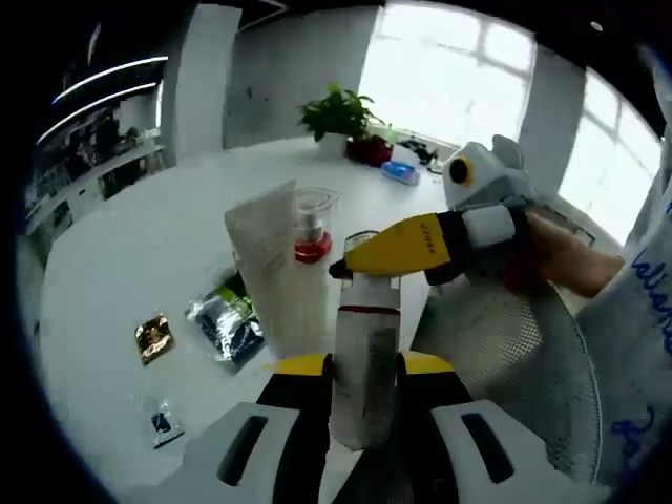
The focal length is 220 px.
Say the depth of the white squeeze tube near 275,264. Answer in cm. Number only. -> 13.7
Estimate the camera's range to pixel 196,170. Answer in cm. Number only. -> 68.4
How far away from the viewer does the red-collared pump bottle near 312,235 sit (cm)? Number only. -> 17.3
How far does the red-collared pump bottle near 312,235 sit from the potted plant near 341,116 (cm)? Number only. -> 88.0
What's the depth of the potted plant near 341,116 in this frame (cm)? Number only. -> 81.8
